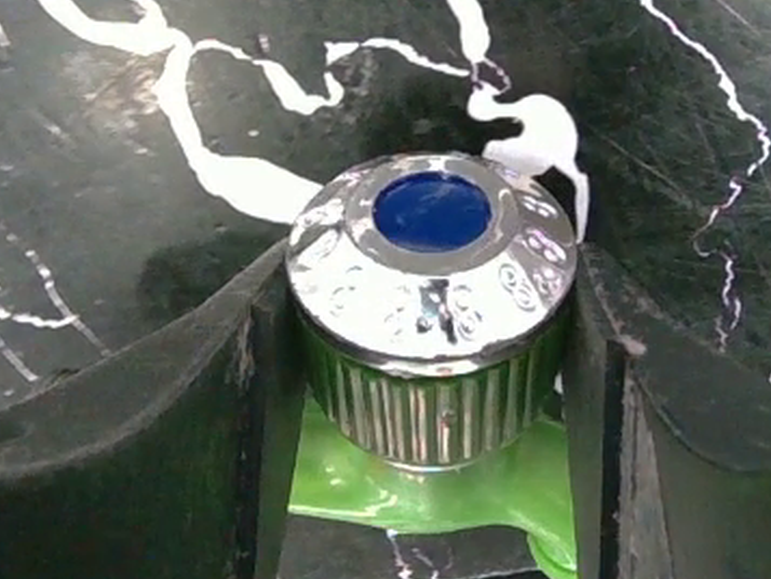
> Could a parallel gripper set to 0.02 metres close around the knob @ x=428, y=243?
no
> depth from camera for the knob @ x=428, y=243
I need it in m. Roughly is fine. Use a full sentence.
The distance from the camera to the knob @ x=428, y=243 comes out to 0.12 metres.
